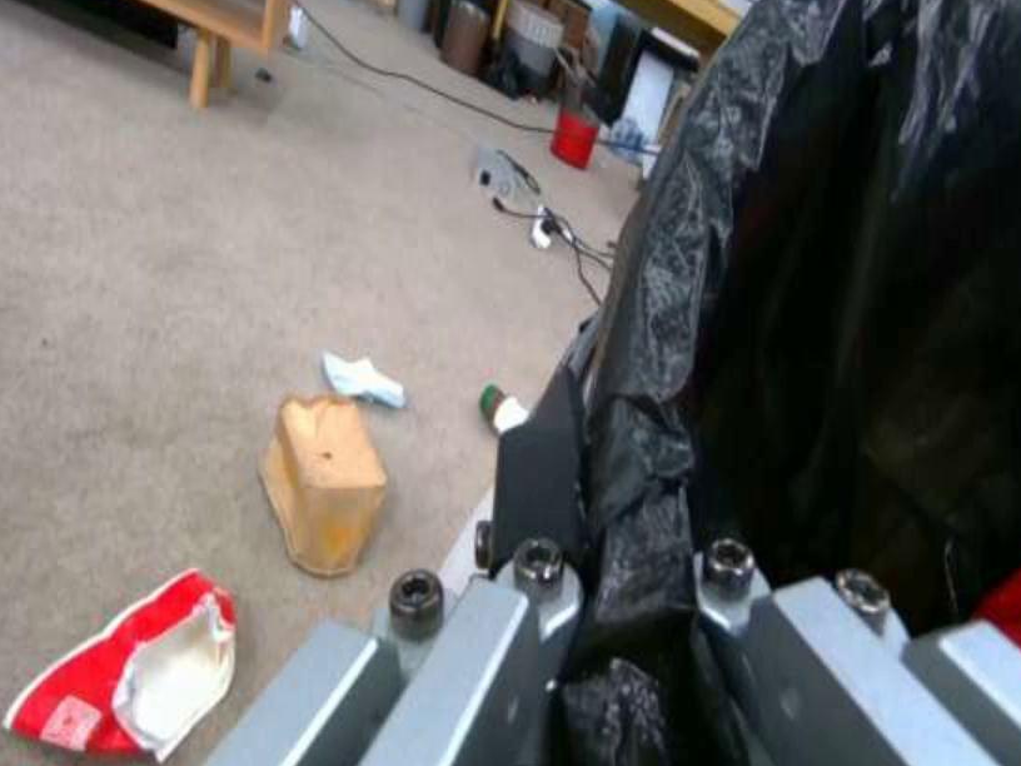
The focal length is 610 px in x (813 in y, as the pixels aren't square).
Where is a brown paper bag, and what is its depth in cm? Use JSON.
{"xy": [323, 481], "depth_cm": 64.9}
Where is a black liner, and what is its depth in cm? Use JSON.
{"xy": [915, 280], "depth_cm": 18.6}
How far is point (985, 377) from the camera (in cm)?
20.5
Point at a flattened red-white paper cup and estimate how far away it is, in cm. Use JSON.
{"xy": [125, 670], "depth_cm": 45.2}
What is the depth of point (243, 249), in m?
1.075
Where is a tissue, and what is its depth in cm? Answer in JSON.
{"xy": [364, 378], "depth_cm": 90.1}
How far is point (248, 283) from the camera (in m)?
1.003
